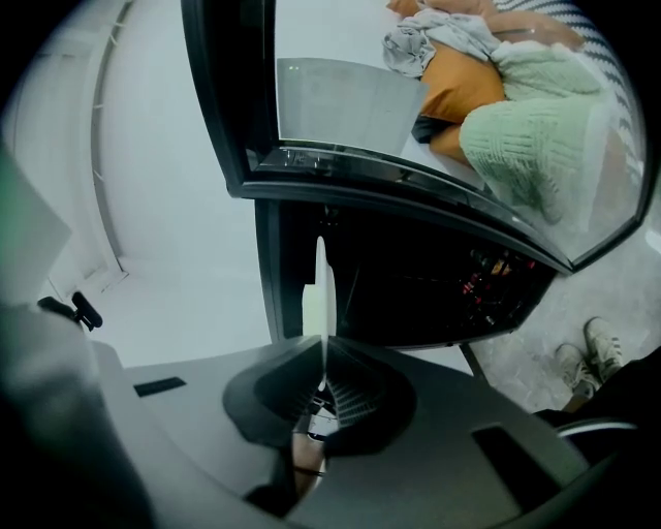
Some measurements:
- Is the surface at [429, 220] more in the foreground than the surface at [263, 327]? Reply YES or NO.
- YES.
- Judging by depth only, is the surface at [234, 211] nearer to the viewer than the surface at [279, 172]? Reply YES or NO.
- NO.
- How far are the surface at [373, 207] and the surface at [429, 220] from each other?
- Approximately 6.5 centimetres.
